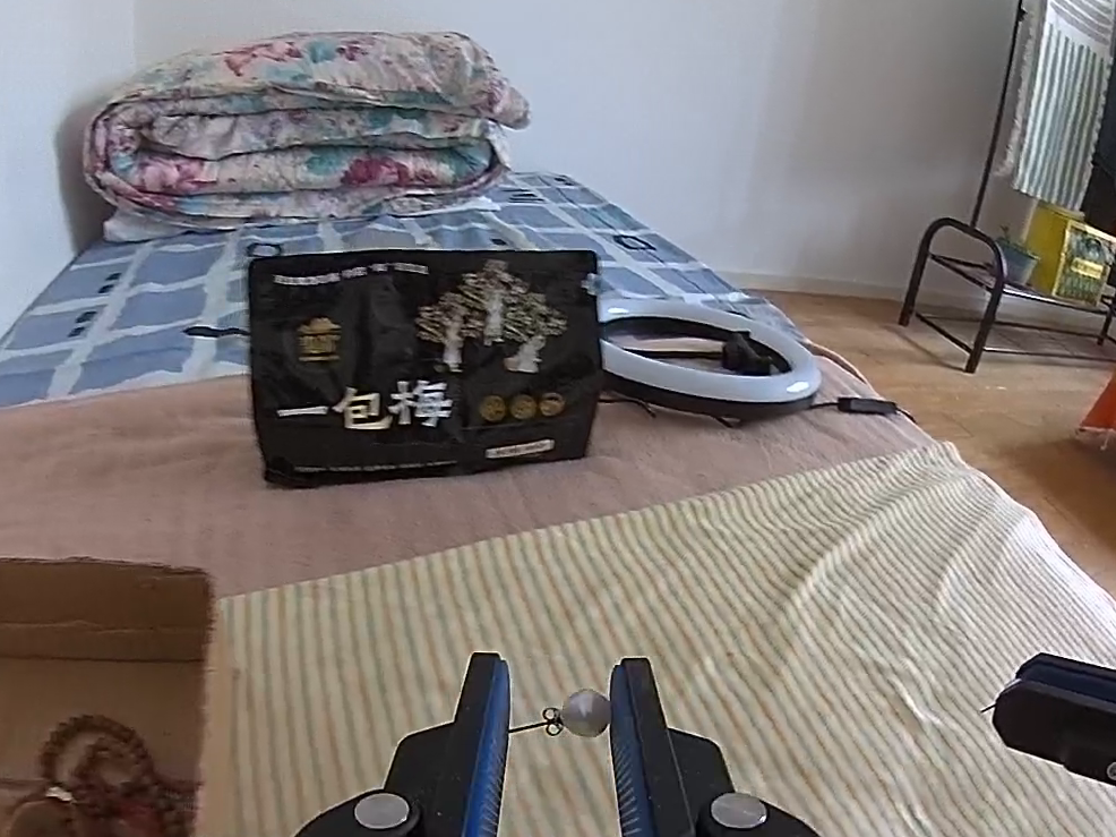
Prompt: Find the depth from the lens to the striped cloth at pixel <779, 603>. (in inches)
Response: Approx. 15.7 inches

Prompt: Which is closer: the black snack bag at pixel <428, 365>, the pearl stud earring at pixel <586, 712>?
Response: The pearl stud earring

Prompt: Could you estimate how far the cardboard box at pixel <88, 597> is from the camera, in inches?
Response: Approx. 11.1 inches

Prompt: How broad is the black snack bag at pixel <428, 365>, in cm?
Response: Approx. 15.1 centimetres

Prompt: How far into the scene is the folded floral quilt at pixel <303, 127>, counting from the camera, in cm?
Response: Approx. 96.1 centimetres

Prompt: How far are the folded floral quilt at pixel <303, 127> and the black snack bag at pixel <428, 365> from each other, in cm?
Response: Approx. 79.4 centimetres

